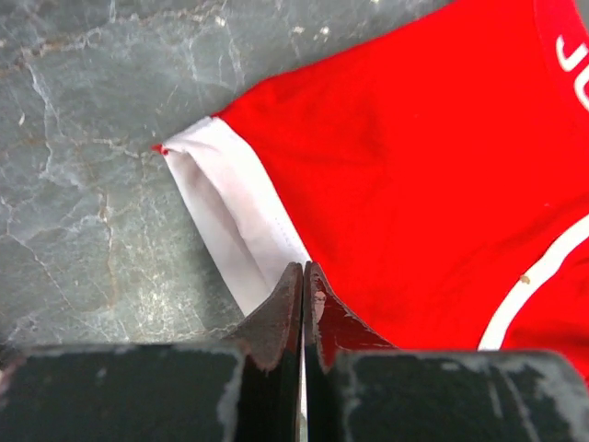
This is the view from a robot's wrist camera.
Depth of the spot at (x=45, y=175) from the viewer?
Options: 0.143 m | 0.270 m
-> 0.143 m
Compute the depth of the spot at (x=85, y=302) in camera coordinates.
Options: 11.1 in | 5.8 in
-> 5.8 in
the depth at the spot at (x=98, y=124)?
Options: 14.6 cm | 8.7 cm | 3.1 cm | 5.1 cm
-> 14.6 cm
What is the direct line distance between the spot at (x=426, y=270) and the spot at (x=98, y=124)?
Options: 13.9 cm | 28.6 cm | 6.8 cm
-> 13.9 cm
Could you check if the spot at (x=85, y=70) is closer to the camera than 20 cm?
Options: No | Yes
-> Yes
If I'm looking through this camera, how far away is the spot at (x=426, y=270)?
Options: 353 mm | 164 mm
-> 164 mm
